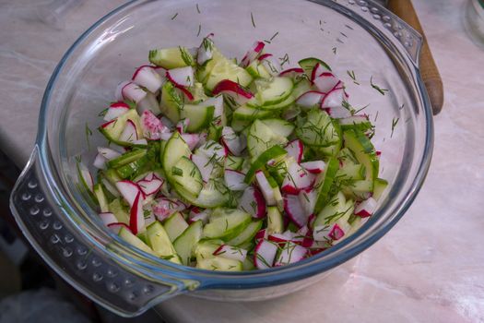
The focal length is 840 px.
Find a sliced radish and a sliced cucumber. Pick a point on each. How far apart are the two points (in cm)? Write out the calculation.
Sliced radish: pixel (136, 214), depth ≈ 48.1 cm
Sliced cucumber: pixel (325, 183), depth ≈ 48.6 cm
Difference in the image plane ≈ 11.0 cm
Depth difference = 48.6 - 48.1 = 0.5 cm
Straight-line distance = √(difference in the image plane² + depth difference²) = √(11.0² + 0.5²) = 11.0 cm
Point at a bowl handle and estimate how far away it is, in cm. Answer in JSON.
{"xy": [80, 253], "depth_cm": 43.6}
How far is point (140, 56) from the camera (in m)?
0.59
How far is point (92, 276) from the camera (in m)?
0.43
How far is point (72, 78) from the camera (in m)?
0.54
